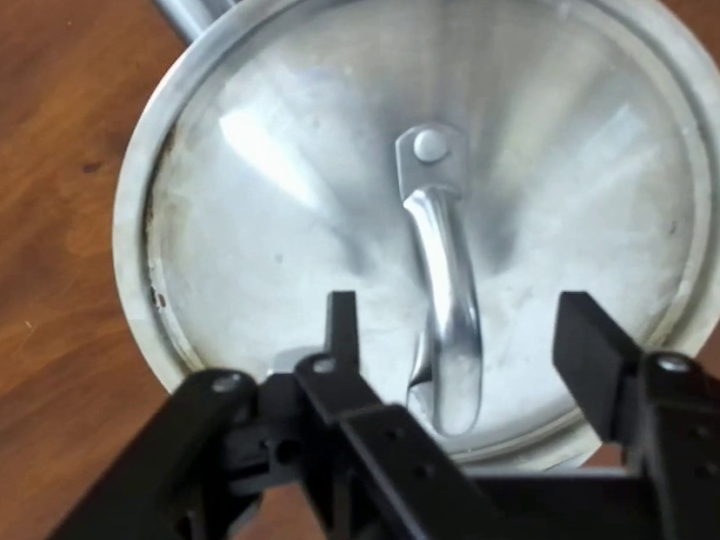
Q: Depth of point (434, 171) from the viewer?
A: 16.8 cm.
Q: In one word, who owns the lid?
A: Unknown
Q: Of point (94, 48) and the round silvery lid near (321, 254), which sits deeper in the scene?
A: Point (94, 48).
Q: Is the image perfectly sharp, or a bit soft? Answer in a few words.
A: A bit soft
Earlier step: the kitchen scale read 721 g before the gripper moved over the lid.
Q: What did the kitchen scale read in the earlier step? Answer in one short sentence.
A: The kitchen scale read 721 g.
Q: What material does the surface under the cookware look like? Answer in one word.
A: Wood
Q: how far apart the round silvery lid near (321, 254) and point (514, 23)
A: 7.7 cm.
